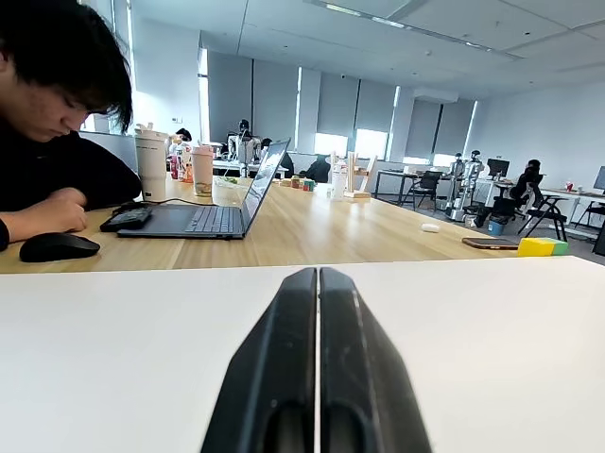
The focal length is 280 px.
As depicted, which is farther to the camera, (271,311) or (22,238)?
(22,238)

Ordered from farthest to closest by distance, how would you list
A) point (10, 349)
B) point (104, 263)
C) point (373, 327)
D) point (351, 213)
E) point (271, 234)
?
point (351, 213), point (271, 234), point (104, 263), point (10, 349), point (373, 327)

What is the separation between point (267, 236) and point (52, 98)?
40.8 cm

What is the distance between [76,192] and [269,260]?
47.0 cm

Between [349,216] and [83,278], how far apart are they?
23.43 inches

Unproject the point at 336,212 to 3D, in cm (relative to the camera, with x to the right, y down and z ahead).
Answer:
(7.6, -9.6, 81.8)

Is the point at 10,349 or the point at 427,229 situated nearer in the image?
the point at 10,349

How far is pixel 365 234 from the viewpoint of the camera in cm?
63.4

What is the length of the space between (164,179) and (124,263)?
1.479 ft

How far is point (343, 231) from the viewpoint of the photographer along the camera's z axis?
2.106ft

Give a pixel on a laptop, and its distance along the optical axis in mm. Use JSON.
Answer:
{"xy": [204, 218], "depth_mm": 626}

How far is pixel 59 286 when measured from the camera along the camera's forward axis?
31.0 centimetres

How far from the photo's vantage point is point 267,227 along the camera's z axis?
2.014ft

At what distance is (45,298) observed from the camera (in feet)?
0.944

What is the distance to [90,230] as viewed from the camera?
20.15 inches

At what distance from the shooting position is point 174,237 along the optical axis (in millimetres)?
506

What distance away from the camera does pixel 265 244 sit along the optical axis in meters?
0.510

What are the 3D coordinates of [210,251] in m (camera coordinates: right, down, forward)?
(-0.158, 0.008, 0.456)
